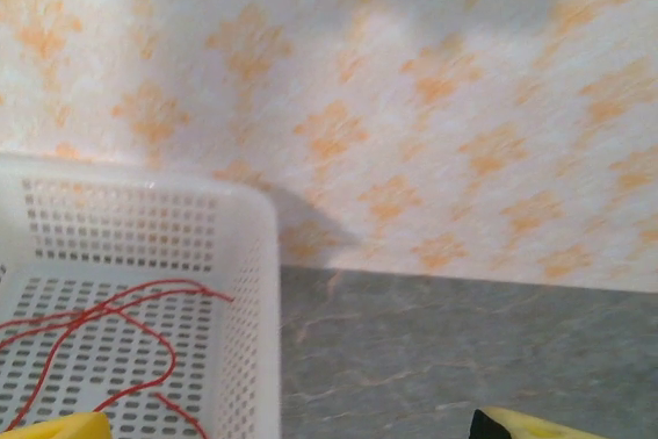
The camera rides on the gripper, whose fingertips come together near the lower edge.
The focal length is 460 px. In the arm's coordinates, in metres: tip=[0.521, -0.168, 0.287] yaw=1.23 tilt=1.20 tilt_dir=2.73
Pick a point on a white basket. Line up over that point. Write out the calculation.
White basket: pixel (22, 237)
Going straight down, the gripper lands: below the picture
Error right in the picture ≈ -0.201 m
Error up in the picture ≈ 0.255 m
Picture right, in the arm's axes = (cos(yaw), sin(yaw)) = (cos(1.23), sin(1.23)) = (0.334, 0.942)
Picture up, in the arm's axes = (-sin(yaw), cos(yaw)) = (-0.942, 0.334)
Move = error right * picture right + error up * picture up = -0.201 * (0.334, 0.942) + 0.255 * (-0.942, 0.334) = (-0.307, -0.104) m
New position = tip + move = (0.521, -0.168) + (-0.307, -0.104) = (0.214, -0.272) m
Distance to move = sqrt((-0.307)^2 + (-0.104)^2) = 0.324 m
Lined up before the move (within 0.02 m)? 0.324 >= 0.02, so no
